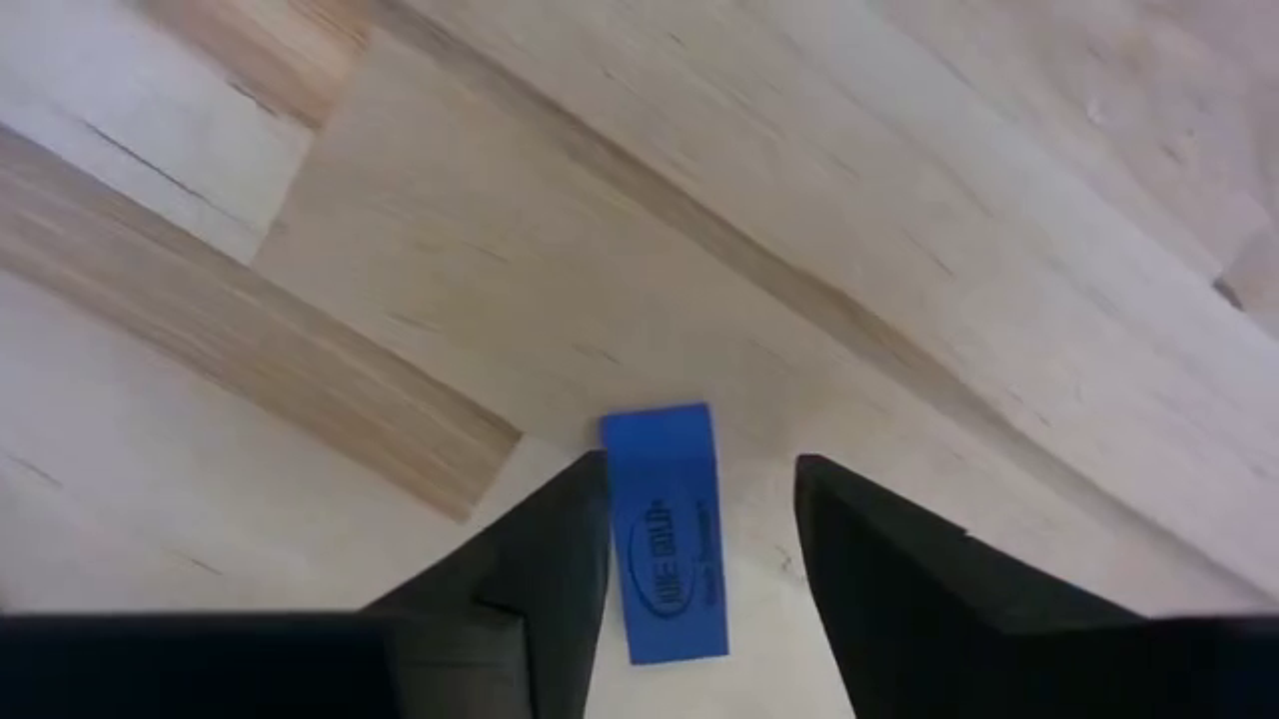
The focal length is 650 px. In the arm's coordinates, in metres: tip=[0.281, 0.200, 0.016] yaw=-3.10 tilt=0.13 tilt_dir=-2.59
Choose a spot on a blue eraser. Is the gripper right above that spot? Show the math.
Blue eraser: at (660, 440)
Where the gripper would land: (701, 470)
Error right in the image: about -0.008 m
Error up in the image: about 0.004 m
Image right, in the arm's axes = (cos(yaw), sin(yaw)) = (cos(-3.10), sin(-3.10)) = (-0.999, -0.042)
Image up, in the arm's axes = (-sin(yaw), cos(yaw)) = (0.042, -0.999)
Move = error right * image right + error up * image up = -0.008 * (-0.999, -0.042) + 0.004 * (0.042, -0.999) = (0.008, -0.004) m
Goal = tip + move = (0.281, 0.200) + (0.008, -0.004) = (0.289, 0.196) m
Length of the move = sqrt(0.008^2 + (-0.004)^2) = 0.009 m
Lined up (within 0.02 m)? 0.009 < 0.02, so yes
